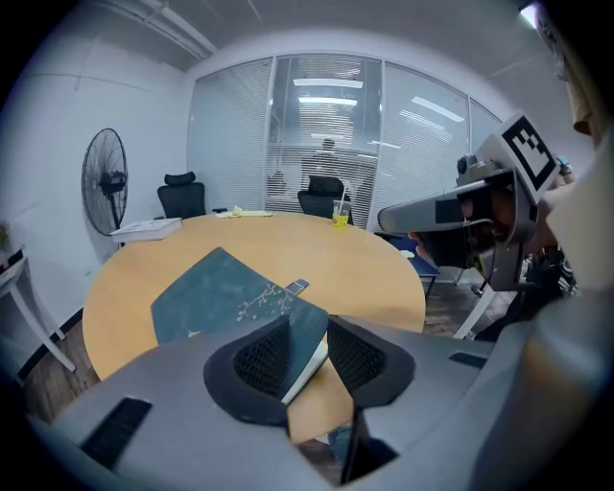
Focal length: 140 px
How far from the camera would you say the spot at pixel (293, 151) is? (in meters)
Maybe 1.226 m.
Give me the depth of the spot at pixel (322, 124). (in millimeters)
Depth: 1100 mm.
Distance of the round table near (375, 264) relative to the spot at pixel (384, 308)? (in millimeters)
They're about 163 mm apart.
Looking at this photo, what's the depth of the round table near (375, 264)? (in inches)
I'd estimate 13.9 in.
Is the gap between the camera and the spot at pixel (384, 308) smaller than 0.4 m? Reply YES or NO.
YES
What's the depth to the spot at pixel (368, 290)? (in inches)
Somewhere near 9.9 in.
